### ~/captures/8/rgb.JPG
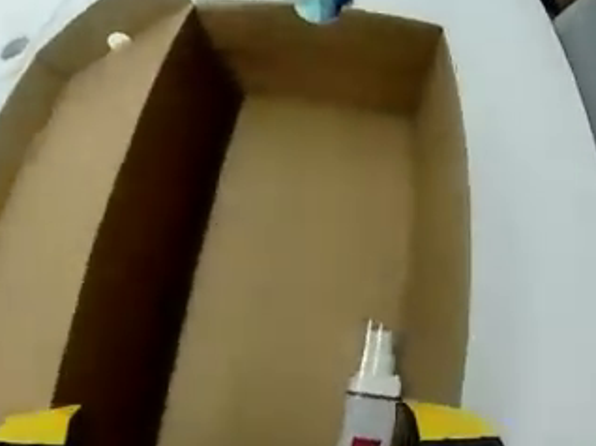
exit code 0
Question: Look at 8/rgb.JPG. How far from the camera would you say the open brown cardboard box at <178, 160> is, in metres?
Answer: 0.213 meters

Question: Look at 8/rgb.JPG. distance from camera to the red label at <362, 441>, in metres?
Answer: 0.174 meters

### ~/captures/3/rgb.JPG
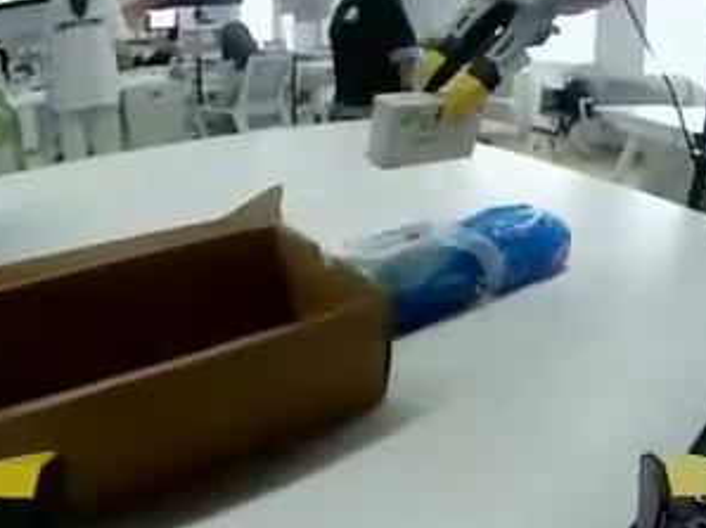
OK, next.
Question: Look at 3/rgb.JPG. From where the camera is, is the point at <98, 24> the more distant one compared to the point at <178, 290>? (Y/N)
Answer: Y

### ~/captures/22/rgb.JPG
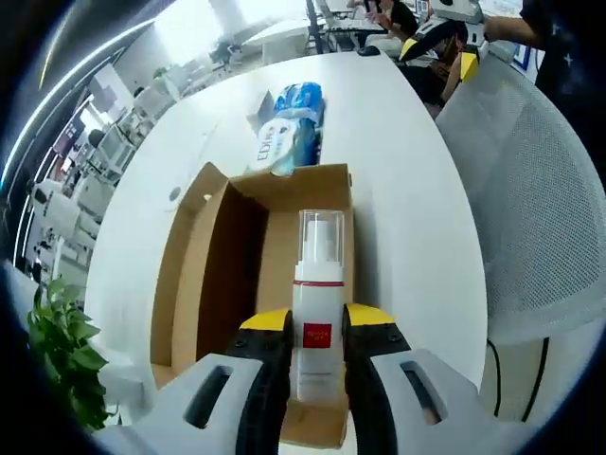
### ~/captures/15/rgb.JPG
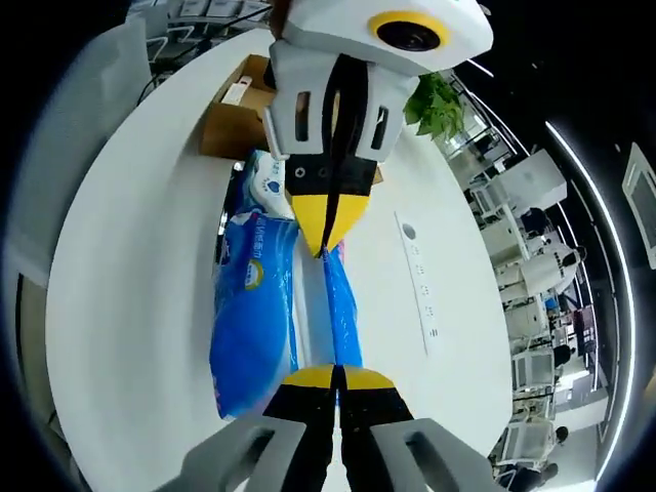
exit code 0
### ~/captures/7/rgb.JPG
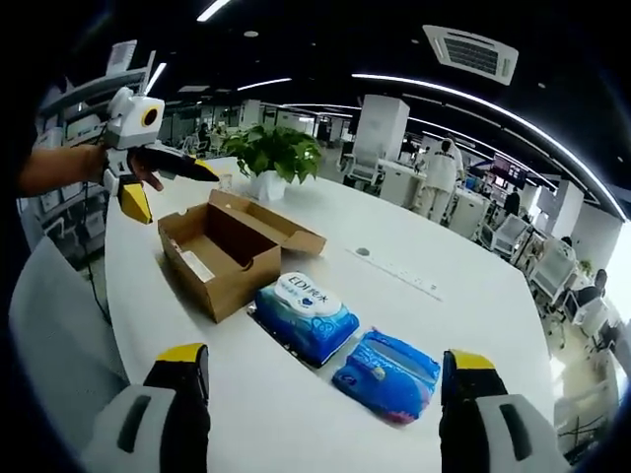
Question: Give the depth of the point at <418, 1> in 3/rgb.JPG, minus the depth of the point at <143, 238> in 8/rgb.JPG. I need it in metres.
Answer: 5.721 meters

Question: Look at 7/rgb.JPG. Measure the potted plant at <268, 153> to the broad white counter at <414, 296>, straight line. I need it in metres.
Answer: 0.637 meters

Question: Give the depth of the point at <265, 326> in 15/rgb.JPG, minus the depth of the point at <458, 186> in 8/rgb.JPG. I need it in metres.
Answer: -0.064 meters

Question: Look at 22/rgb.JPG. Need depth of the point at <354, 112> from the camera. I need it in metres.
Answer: 0.390 meters

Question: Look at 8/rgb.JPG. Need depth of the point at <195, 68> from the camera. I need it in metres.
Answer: 0.219 meters

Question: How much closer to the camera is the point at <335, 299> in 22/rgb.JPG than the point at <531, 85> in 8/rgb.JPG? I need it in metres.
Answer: 0.216 meters

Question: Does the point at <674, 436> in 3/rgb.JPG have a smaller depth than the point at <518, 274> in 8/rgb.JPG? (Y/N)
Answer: N

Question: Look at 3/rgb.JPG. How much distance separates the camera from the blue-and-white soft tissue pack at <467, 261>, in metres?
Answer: 0.471 meters

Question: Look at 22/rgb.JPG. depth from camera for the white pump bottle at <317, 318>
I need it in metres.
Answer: 0.095 meters

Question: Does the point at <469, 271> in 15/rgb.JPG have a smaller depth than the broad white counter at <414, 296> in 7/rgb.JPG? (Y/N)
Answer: N

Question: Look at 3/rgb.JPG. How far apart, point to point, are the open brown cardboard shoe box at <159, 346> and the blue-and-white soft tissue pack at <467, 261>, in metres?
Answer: 0.290 meters

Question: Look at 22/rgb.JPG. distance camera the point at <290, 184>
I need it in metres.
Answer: 0.240 meters

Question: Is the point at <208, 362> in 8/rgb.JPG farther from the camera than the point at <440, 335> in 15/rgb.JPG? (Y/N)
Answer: N

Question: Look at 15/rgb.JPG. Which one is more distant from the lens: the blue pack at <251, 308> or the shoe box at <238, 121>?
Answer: The shoe box

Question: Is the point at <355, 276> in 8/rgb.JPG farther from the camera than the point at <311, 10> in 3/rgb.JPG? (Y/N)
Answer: N

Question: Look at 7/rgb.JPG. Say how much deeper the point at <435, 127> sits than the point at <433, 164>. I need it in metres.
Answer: 2.594 meters

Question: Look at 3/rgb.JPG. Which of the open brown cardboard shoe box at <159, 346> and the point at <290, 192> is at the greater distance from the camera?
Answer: The point at <290, 192>

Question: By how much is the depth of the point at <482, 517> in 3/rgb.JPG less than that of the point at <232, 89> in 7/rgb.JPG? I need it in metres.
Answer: 4.191 meters

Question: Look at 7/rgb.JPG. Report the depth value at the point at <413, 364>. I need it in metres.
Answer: 0.235 meters

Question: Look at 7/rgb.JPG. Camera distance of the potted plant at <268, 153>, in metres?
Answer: 0.645 meters

